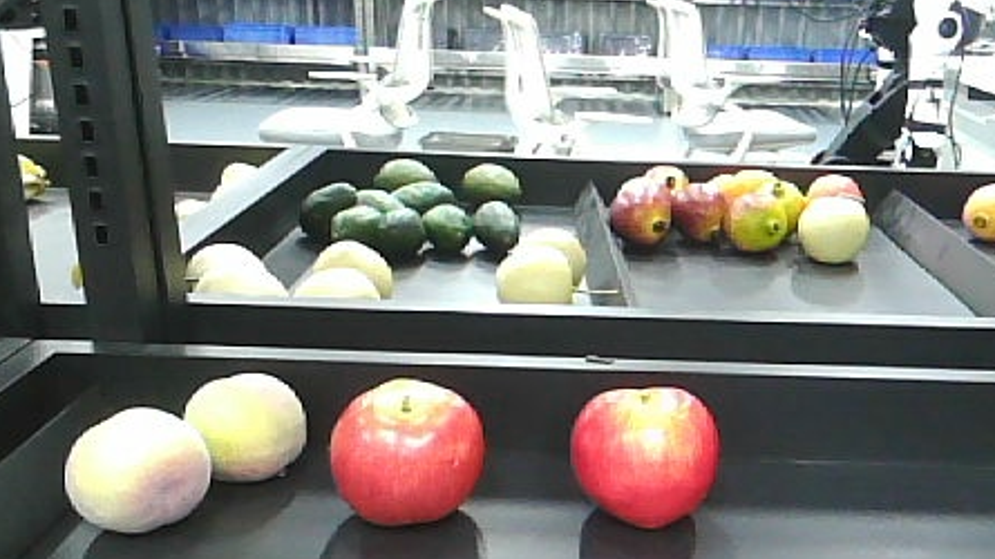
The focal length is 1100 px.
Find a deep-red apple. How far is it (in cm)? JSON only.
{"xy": [405, 446], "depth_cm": 68.4}
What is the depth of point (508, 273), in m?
1.050
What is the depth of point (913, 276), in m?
1.312
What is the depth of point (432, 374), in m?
0.809
